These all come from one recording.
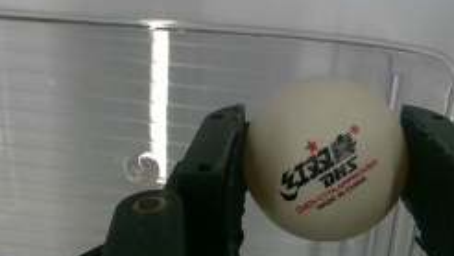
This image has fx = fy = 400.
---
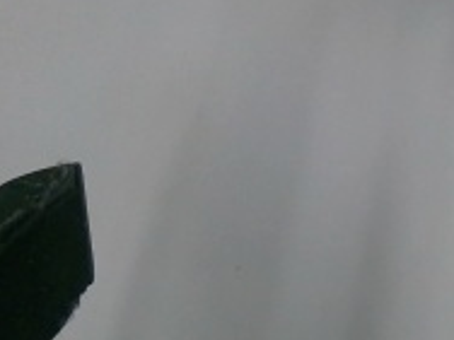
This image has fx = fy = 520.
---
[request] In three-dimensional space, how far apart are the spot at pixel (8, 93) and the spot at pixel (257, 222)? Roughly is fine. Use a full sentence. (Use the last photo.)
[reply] Measured point to point, the spot at pixel (8, 93) and the spot at pixel (257, 222) are 20 cm apart.
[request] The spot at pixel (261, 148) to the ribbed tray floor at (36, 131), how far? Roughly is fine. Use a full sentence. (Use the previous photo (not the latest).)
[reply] The direct distance between the spot at pixel (261, 148) and the ribbed tray floor at (36, 131) works out to 18 cm.
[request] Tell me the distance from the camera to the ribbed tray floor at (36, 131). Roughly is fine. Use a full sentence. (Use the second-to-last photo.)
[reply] The picture puts the ribbed tray floor at (36, 131) at a depth of 23 cm.
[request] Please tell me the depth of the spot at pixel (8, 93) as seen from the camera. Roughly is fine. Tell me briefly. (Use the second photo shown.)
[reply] The depth of the spot at pixel (8, 93) is 37 cm.
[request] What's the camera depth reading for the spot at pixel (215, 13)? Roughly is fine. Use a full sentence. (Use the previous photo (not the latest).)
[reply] The spot at pixel (215, 13) appears at a camera distance of 19 cm.
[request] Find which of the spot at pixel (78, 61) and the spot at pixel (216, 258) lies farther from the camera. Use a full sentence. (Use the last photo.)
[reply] Comparing the spot at pixel (78, 61) with the spot at pixel (216, 258), the object at greater depth is the spot at pixel (78, 61).
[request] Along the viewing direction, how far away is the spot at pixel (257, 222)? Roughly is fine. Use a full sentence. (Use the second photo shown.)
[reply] Looking through the camera, the spot at pixel (257, 222) is about 27 cm away.
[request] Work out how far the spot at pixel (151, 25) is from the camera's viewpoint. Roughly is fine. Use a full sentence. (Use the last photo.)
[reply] Measured from the camera, the spot at pixel (151, 25) is 34 cm away.
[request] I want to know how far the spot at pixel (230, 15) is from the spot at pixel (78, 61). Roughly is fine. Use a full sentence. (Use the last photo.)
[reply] The spot at pixel (78, 61) lies at a distance from the spot at pixel (230, 15) of about 11 cm.
